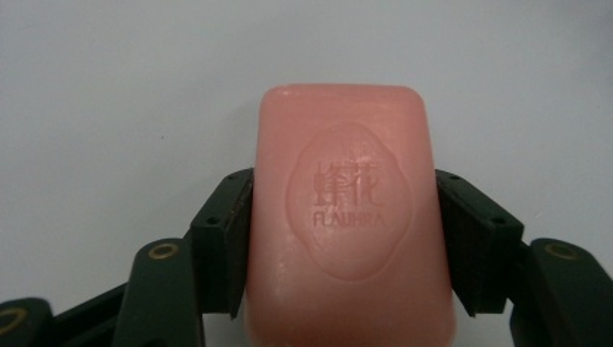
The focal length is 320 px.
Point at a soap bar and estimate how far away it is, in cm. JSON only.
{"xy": [350, 288], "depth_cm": 7.0}
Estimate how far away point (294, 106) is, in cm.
8.3
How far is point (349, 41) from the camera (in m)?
0.137
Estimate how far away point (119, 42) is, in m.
0.136
